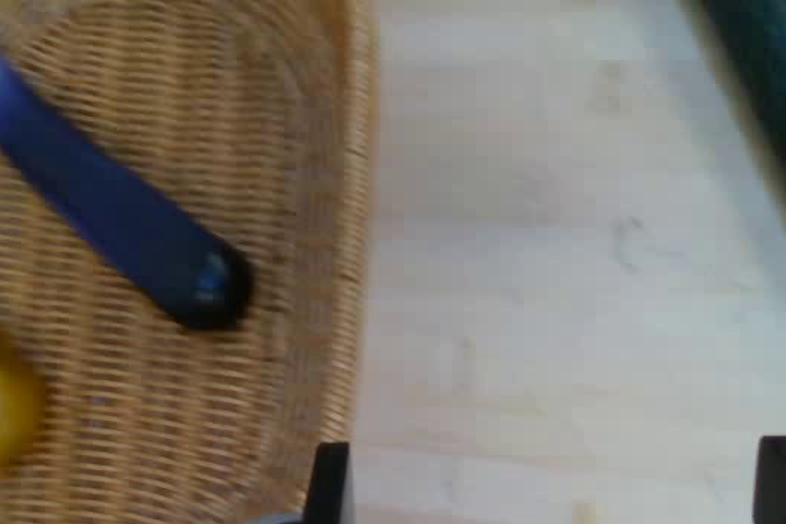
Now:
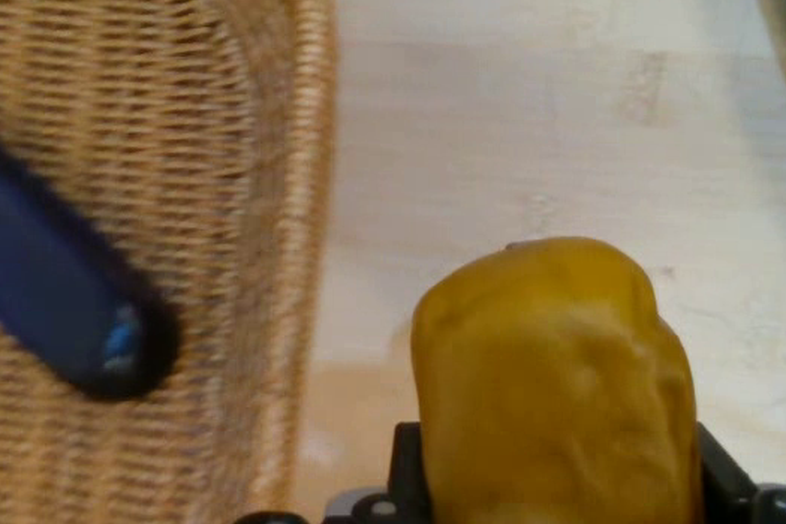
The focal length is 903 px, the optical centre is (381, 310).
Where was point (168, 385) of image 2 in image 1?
[243, 327]
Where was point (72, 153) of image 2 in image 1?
[157, 155]
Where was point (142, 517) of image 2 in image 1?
[228, 435]
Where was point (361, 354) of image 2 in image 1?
[397, 298]
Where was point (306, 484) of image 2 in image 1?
[357, 405]
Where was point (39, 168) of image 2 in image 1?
[132, 166]
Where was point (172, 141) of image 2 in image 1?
[238, 141]
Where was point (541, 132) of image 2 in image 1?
[528, 119]
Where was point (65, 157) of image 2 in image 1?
[152, 158]
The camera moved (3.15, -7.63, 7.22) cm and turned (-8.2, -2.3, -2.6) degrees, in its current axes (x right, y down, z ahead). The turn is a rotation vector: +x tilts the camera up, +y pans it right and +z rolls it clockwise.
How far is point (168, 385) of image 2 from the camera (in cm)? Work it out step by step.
In image 1: (243, 327)
Lens distortion: small
With the camera's turn undone = (243, 327) rotated by (8.2, 2.3, 2.6) degrees = (281, 192)
Parallax in y = 192 − 385 = -193 px
Pixels from centre = 192 − 310 = -118 px
Depth = (focal length × move down − pixels from centre × move ahead) / parallax = (903 × (-7.63) − (-118) × 7.22) / (-193) = (-6889.89 − (-851.96)) / (-193) = -6037.93 / (-193) = 31.3 cm
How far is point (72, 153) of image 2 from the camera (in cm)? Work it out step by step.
In image 1: (157, 155)
Lens distortion: small
With the camera's turn undone = (157, 155) rotated by (8.2, 2.3, 2.6) degrees = (198, 10)
Parallax in y = 10 − 153 = -143 px
Pixels from centre = 10 − 310 = -300 px
Depth = (focal length × move down − pixels from centre × move ahead) / parallax = (903 × (-7.63) − (-300) × 7.22) / (-143) = (-6889.89 − (-2166)) / (-143) = -4723.89 / (-143) = 33.0 cm
